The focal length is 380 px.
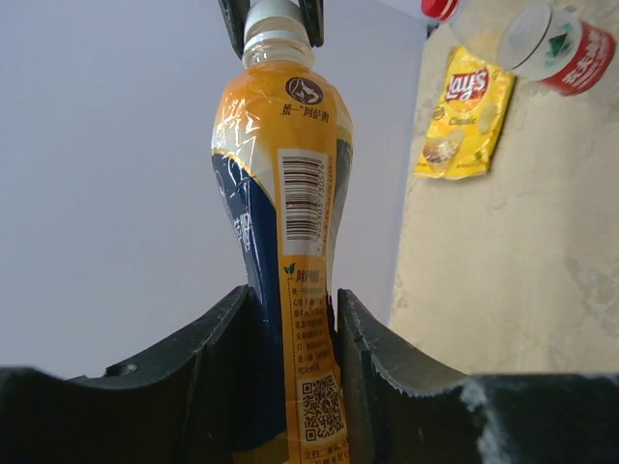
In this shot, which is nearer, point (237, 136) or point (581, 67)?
point (237, 136)

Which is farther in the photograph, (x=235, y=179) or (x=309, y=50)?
(x=309, y=50)

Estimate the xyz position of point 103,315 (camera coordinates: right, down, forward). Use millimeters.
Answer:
(-329, 125, 580)

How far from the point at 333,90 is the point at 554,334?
391 mm

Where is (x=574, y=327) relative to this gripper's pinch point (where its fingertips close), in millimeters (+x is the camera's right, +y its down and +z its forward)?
(271, 69, 231)

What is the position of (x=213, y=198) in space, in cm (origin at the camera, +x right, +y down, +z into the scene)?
(-17.6, -6.3, 64.9)

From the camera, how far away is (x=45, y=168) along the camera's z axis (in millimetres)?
559

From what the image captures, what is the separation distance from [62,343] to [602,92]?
776 mm

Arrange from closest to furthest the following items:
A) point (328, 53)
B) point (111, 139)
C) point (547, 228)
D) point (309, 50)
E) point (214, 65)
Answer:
point (309, 50)
point (547, 228)
point (111, 139)
point (214, 65)
point (328, 53)

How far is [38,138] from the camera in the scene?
1.828 feet

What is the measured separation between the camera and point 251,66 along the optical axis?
0.475 feet

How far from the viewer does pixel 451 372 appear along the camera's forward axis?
0.072 metres

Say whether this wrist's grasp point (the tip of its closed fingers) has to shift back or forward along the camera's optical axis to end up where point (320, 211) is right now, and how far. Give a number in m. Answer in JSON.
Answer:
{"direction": "back", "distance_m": 0.023}

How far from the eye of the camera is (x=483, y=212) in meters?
0.544

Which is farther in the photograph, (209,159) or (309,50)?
(209,159)

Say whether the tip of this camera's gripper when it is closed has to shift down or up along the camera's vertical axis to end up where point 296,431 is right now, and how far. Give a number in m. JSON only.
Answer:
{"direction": "down", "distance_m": 0.030}

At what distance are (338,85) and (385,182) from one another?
0.726 ft

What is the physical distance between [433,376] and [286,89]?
0.103 metres

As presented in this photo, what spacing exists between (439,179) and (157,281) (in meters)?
0.513

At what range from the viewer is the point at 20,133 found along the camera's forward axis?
55.0cm

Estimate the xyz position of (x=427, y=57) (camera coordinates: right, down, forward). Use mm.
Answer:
(244, -385, 812)

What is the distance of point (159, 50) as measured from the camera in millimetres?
633

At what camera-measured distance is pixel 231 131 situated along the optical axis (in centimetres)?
13.0

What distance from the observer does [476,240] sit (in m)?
0.544

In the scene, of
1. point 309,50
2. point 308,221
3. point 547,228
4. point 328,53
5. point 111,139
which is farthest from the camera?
point 328,53

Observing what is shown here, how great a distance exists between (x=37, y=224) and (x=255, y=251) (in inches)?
23.00

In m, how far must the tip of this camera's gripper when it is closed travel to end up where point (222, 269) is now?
0.524
